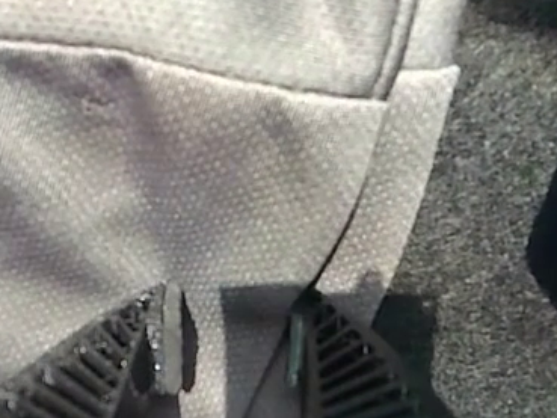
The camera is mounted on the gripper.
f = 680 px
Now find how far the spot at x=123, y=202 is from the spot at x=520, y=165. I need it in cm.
7.0

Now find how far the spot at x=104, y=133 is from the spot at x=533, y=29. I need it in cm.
7.4

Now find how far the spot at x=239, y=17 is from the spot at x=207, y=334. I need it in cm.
5.6

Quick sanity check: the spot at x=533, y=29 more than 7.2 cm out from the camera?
Yes.

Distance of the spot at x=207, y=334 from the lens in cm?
12.5

